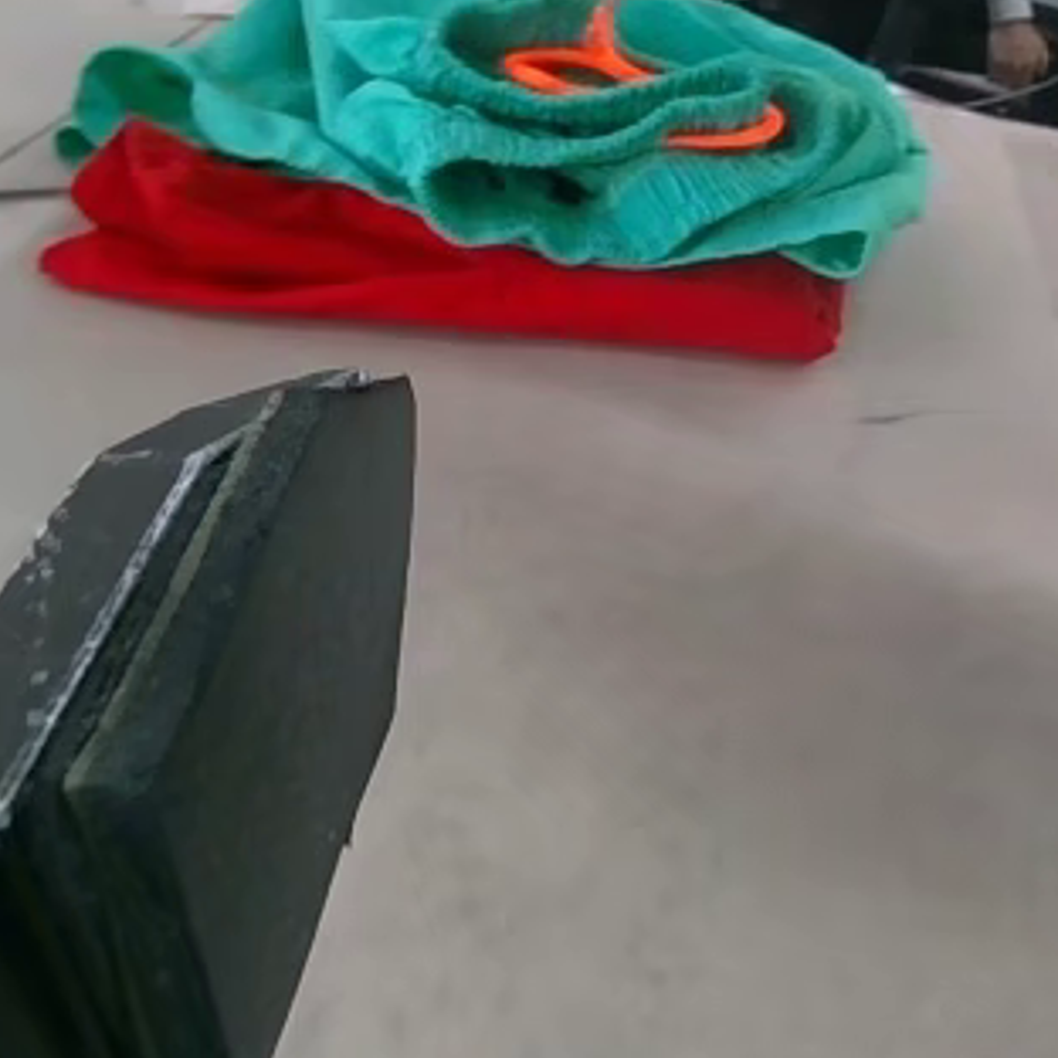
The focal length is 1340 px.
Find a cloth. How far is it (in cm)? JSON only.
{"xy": [357, 76], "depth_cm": 41.9}
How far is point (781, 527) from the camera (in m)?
0.331
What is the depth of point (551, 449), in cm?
33.4
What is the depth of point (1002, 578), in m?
0.334
